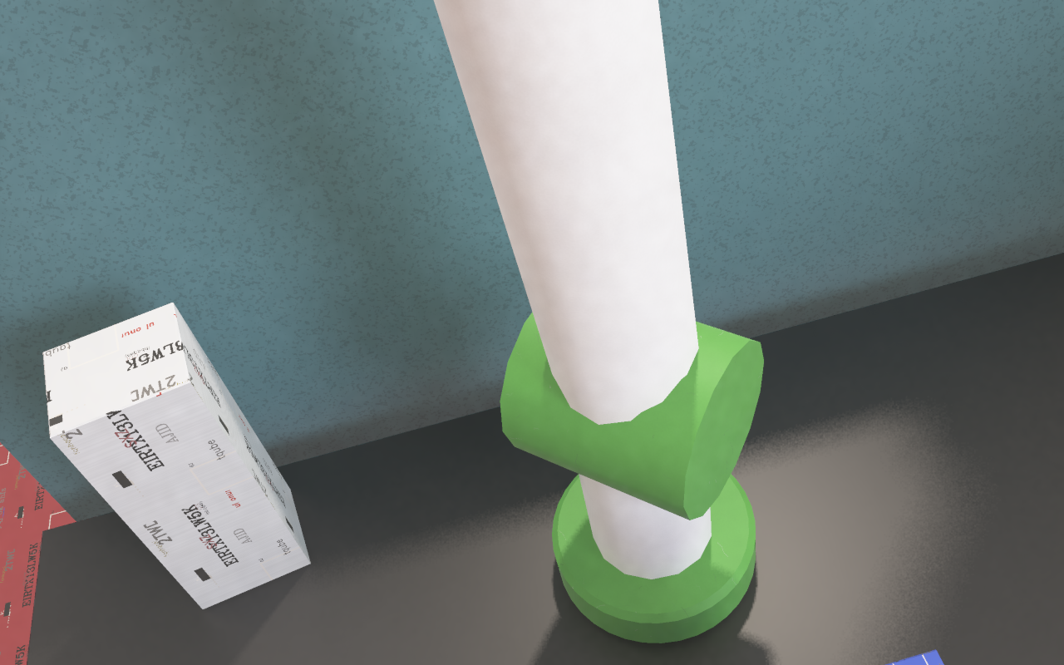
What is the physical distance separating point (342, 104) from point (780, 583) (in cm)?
38.7

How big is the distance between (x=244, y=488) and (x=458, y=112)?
0.842ft

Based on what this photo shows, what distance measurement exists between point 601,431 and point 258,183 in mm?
275

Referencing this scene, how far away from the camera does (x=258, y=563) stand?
2.197 feet

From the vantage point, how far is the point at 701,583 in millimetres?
601

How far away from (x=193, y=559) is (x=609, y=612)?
25.9 cm

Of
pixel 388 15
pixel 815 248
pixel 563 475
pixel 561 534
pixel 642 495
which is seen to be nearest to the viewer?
pixel 642 495

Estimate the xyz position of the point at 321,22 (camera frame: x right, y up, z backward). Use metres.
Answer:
(-0.113, 0.167, -0.560)

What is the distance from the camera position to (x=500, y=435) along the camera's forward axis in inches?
28.94

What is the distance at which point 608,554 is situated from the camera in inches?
24.06

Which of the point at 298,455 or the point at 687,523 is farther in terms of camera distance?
the point at 298,455

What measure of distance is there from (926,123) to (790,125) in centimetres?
10.2

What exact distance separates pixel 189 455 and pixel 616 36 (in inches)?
14.65

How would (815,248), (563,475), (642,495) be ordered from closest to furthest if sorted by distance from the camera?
(642,495), (563,475), (815,248)

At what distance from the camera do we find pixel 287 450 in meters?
0.817

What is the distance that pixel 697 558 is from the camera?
60.9 centimetres

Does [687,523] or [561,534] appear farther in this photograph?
[561,534]

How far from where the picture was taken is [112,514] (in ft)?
2.441

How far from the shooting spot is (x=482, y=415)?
0.749 metres

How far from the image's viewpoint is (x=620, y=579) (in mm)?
610

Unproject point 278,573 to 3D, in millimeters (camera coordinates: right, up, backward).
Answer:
(-167, -158, -685)

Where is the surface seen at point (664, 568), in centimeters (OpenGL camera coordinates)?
(7.7, -13.7, -60.0)
